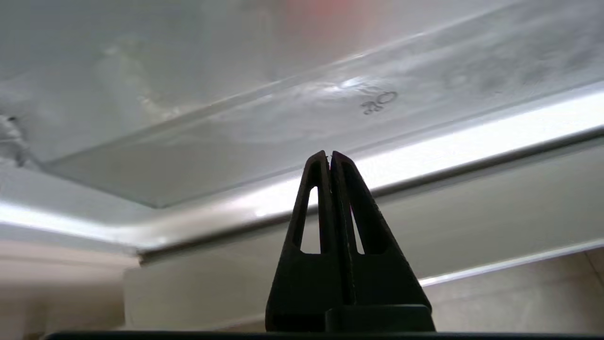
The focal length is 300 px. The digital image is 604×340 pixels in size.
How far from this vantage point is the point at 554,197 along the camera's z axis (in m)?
0.197

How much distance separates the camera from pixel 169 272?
23.4cm

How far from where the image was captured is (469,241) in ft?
0.649

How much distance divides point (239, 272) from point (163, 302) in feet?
0.210

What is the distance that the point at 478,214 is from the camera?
0.201 meters

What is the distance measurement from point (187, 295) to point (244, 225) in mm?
67

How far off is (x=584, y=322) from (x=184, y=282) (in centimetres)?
102.8

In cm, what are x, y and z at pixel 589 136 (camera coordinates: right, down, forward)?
(19.1, -2.2, 20.0)

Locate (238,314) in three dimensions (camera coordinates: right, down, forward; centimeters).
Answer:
(-4.5, 10.1, 21.1)

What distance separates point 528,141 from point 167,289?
275mm

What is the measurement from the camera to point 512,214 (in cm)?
20.0

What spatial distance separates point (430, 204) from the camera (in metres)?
0.205

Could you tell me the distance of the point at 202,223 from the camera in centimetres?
22.4

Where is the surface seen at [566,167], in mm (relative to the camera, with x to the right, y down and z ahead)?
(175, -2, 199)

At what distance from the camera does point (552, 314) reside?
2.623 ft

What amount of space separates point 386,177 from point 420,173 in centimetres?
2.3

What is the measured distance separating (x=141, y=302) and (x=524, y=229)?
0.279 metres

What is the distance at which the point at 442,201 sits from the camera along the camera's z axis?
20.4cm
